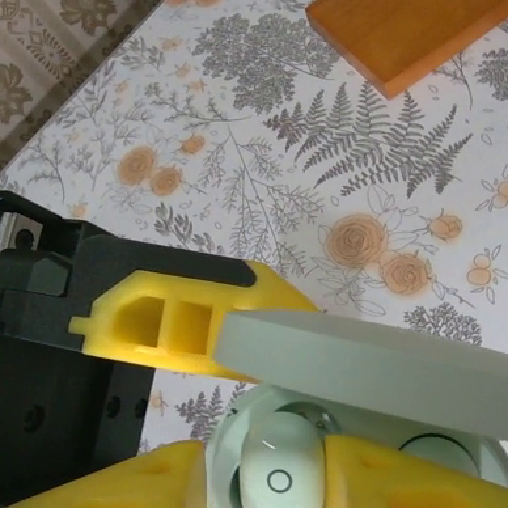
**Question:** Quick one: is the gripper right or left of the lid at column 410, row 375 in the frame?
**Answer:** left

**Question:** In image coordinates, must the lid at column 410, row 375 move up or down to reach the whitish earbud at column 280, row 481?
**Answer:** down

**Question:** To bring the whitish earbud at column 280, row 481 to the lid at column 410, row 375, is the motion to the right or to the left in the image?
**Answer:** right

